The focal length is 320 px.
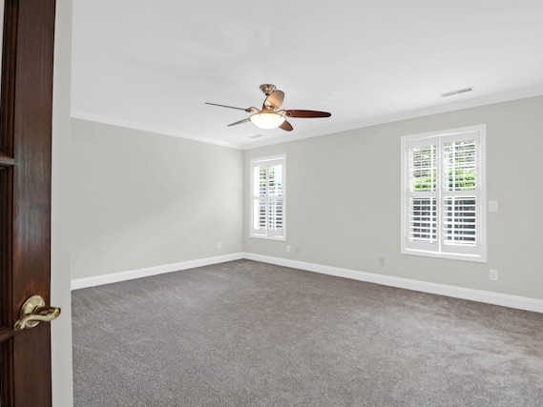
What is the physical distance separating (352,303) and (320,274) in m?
1.62

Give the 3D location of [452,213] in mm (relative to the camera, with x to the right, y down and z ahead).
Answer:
(2379, 124, 4066)

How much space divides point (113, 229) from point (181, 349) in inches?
116

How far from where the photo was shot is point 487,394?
6.43 feet

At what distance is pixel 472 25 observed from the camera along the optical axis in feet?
7.57

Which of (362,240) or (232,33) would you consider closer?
(232,33)

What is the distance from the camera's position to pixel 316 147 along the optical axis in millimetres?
5592

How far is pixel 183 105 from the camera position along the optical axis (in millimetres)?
4223

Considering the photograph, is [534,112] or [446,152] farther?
[446,152]

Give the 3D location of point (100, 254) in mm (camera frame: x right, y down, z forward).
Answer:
(-2529, 750, 4793)

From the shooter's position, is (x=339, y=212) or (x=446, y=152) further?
(x=339, y=212)

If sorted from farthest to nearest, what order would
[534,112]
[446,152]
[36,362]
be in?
1. [446,152]
2. [534,112]
3. [36,362]

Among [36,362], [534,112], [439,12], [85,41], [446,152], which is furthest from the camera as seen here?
[446,152]

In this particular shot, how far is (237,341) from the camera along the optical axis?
2.78m

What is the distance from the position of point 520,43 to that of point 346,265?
3.59 m

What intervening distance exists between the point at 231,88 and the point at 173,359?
9.07 feet

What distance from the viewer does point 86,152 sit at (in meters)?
4.66

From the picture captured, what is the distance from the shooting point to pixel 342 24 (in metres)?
2.33

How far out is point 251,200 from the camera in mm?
6730

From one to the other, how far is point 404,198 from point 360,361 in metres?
2.75

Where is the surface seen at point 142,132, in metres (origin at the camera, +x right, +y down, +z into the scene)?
(-2.10, -1.16, 5.27)

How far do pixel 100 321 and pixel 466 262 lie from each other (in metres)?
4.28

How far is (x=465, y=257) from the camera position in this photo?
394cm
